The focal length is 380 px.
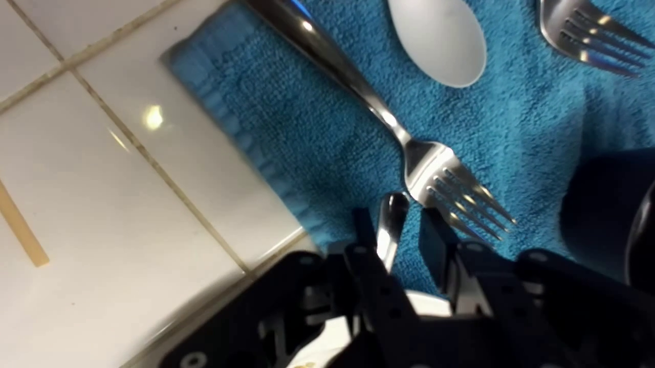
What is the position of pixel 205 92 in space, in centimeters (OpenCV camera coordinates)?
(-5.0, -3.8, 15.0)

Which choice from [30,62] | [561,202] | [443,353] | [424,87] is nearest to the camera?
[443,353]

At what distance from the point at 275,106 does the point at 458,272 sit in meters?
0.097

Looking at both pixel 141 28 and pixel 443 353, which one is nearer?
pixel 443 353

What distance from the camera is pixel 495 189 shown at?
0.196 meters

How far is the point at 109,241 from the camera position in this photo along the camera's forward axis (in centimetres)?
15.7

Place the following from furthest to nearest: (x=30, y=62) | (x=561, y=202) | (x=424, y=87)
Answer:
(x=561, y=202) > (x=424, y=87) > (x=30, y=62)

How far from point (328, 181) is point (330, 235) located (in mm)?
27

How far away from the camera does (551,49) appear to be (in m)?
0.189

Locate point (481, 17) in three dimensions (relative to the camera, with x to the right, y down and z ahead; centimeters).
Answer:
(6.9, -7.8, 17.3)

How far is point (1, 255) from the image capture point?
147 millimetres

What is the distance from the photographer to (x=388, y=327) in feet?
0.271

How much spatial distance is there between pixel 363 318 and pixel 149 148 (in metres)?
0.112

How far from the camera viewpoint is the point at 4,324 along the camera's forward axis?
15.3 centimetres

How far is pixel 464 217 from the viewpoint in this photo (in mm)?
194

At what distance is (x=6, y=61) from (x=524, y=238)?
248 millimetres

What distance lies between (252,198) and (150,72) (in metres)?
0.065

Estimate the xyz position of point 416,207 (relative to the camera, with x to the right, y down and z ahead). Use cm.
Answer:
(4.3, 1.0, 19.0)

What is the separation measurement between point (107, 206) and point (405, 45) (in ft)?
0.467

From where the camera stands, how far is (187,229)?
164 millimetres

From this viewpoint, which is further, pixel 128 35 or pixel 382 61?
pixel 382 61

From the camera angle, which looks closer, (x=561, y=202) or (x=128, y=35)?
(x=128, y=35)

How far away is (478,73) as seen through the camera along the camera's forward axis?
6.78 inches
